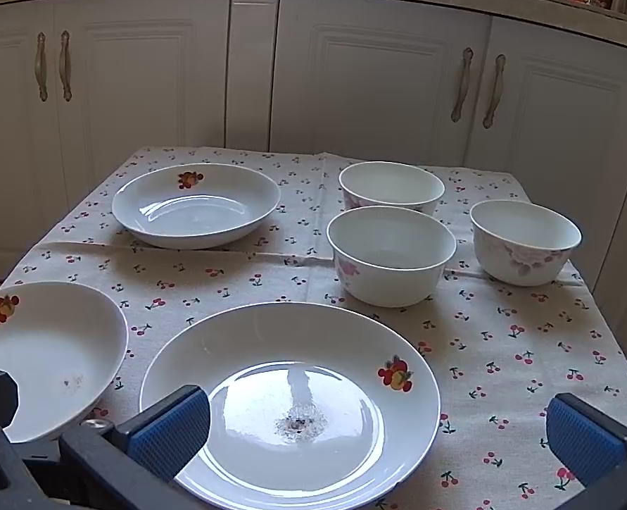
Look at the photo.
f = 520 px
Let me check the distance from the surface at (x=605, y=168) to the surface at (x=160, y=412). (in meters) 1.066
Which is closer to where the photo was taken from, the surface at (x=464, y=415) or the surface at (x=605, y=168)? surface at (x=464, y=415)
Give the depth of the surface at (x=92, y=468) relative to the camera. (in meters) 0.073
